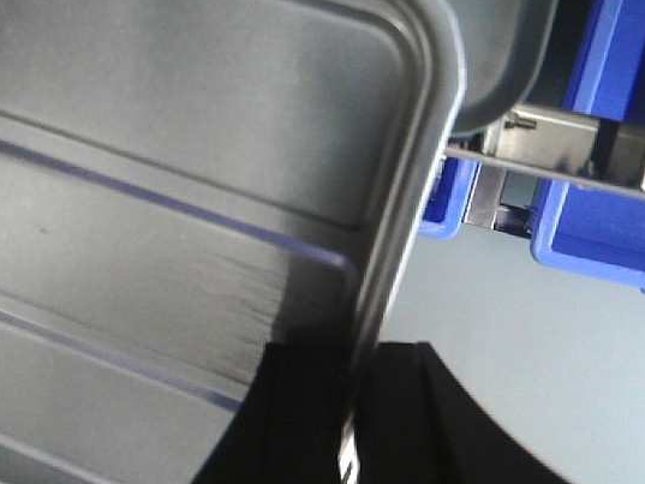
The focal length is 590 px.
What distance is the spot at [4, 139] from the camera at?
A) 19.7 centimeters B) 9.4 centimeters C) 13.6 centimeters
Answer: C) 13.6 centimeters
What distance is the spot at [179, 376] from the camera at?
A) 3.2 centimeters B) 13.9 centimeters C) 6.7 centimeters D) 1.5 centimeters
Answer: B) 13.9 centimeters
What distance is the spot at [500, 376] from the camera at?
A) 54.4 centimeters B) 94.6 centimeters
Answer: B) 94.6 centimeters
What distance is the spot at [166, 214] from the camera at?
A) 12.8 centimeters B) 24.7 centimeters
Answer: A) 12.8 centimeters
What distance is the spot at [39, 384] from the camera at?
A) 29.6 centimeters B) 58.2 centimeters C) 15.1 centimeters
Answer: C) 15.1 centimeters
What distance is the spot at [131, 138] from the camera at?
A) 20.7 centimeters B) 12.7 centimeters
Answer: B) 12.7 centimeters
